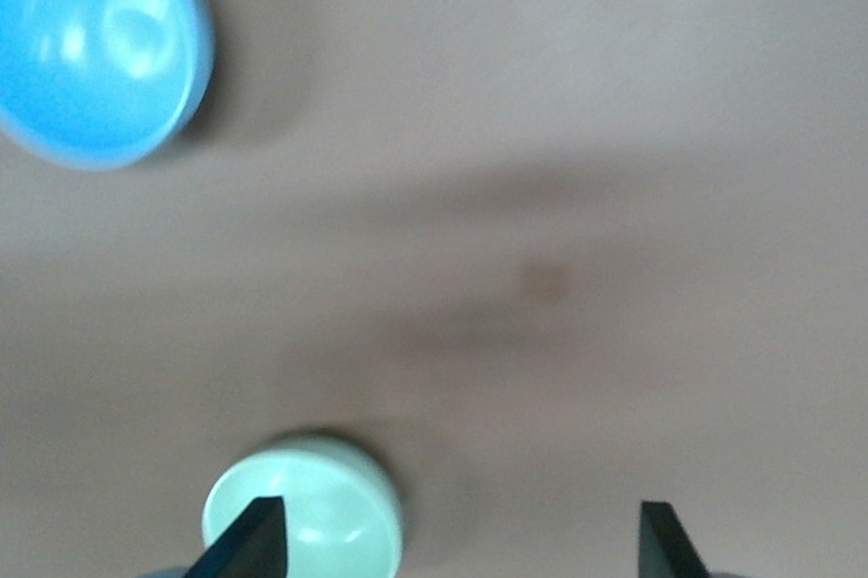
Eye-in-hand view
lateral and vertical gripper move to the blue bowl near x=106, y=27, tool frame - 8.4 in to the left, 7.3 in up.
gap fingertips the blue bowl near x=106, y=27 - 13.6 in.
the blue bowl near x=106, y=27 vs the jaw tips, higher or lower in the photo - Higher.
